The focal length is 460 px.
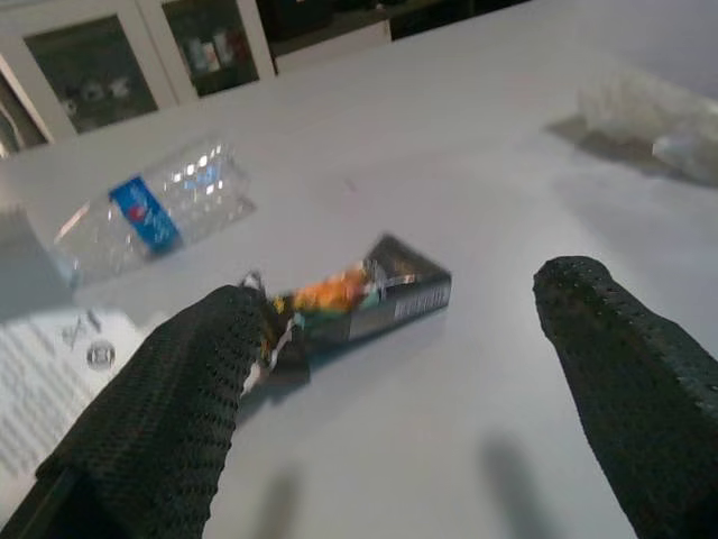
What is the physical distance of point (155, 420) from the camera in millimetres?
60

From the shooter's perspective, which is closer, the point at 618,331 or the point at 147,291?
the point at 618,331

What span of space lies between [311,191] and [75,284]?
0.577 feet

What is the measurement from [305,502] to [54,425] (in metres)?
0.085

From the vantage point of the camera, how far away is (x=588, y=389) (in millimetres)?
76

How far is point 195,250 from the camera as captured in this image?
12.37 inches

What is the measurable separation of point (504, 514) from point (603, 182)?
0.225m

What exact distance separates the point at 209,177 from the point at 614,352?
0.297 m

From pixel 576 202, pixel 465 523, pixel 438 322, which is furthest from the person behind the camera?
pixel 576 202

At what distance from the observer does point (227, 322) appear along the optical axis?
8.3cm

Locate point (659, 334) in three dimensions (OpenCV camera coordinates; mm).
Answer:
(44, 9, 66)

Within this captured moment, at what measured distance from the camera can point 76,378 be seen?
0.144 meters

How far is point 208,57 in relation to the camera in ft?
4.521

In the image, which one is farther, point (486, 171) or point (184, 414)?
point (486, 171)

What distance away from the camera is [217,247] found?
31.2 centimetres

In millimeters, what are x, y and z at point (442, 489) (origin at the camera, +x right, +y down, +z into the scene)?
(27, 75, 154)

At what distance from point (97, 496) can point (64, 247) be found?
0.288 meters

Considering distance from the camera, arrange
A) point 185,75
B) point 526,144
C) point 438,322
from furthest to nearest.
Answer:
1. point 185,75
2. point 526,144
3. point 438,322

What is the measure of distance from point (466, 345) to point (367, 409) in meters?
0.054

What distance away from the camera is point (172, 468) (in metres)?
0.063

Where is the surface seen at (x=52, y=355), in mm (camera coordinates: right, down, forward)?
(-100, 27, 144)

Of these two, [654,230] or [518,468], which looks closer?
[518,468]

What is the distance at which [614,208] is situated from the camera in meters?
0.264
